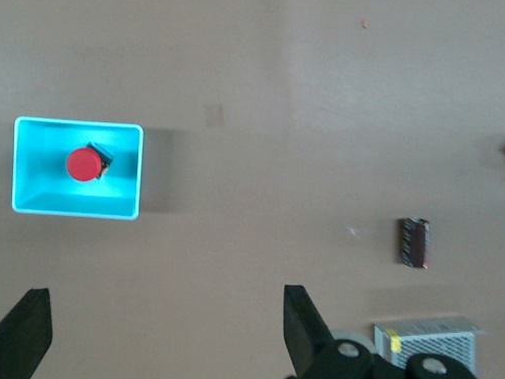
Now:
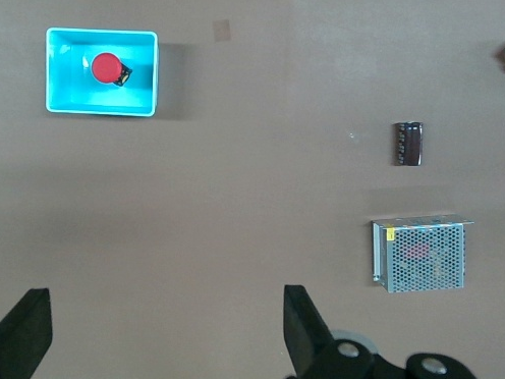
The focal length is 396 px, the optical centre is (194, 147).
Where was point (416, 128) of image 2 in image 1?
[422, 226]
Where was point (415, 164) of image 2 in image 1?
[421, 264]
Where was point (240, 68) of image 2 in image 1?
[233, 158]
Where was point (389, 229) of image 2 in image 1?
[394, 338]
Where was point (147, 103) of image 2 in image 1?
[129, 198]
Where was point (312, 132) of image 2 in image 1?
[310, 228]
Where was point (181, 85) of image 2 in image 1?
[168, 174]
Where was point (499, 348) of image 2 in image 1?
out of view
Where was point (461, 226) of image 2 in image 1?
[471, 337]
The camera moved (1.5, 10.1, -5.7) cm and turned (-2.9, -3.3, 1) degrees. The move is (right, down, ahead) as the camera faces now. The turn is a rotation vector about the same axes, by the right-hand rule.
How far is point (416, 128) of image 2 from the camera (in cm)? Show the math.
In image 1: (422, 226)
Lens distortion: small
Without the rotation = (422, 226) rotated by (2.9, 3.3, -1) degrees = (452, 204)
Shift in y = 204 - 128 = 76 px
Pixels from centre = 204 - 147 = 57 px
Depth = (focal length * move down - pixels from centre * move ahead) / shift = (396 * 10.1 - 57 * (-5.7)) / 76 = (3999.6 - (-324.9)) / 76 = 4324.5 / 76 = 56.9 cm
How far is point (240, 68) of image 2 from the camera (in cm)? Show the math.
In image 1: (233, 158)
Lens distortion: small
Without the rotation = (233, 158) rotated by (2.9, 3.3, -1) degrees = (256, 137)
Shift in y = 137 - 68 = 69 px
Pixels from centre = 137 - 147 = -10 px
Depth = (focal length * move down - pixels from centre * move ahead) / shift = (396 * 10.1 - (-10) * (-5.7)) / 69 = (3999.6 - 57) / 69 = 3942.6 / 69 = 57.1 cm
